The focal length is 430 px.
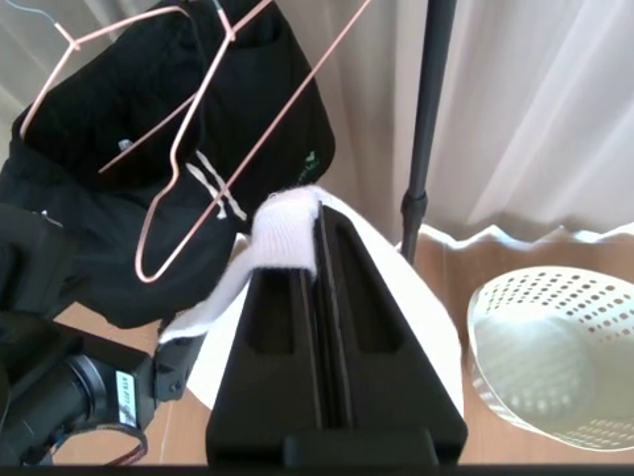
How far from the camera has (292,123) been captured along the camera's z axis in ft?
2.144

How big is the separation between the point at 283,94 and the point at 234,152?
104 millimetres

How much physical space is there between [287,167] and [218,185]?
15.7 centimetres

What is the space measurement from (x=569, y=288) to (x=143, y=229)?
3.422ft

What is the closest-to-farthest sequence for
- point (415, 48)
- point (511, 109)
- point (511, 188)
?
1. point (415, 48)
2. point (511, 109)
3. point (511, 188)

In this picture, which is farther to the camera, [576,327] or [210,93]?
[576,327]

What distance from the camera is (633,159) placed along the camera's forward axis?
93.3cm

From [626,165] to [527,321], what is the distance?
51.5cm

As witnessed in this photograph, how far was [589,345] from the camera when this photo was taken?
1224mm

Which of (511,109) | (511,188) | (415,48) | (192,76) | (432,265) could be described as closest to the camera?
(192,76)

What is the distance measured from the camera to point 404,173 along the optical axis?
0.981 metres

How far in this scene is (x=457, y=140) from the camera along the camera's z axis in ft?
3.068

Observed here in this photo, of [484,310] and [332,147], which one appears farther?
[484,310]

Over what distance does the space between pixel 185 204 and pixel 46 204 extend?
0.554ft

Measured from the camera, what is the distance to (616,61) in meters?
0.699

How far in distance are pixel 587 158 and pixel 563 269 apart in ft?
0.850

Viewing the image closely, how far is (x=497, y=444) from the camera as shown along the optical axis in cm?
119.9

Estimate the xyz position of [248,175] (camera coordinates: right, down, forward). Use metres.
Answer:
(-0.103, -0.094, 0.639)

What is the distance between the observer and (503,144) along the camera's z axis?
904 mm

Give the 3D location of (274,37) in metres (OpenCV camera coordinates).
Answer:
(-0.055, -0.253, 0.540)

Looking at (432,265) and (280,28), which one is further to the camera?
(432,265)

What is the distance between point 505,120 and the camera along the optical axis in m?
0.839

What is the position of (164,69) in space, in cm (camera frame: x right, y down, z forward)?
(-17.3, -19.1, 47.2)
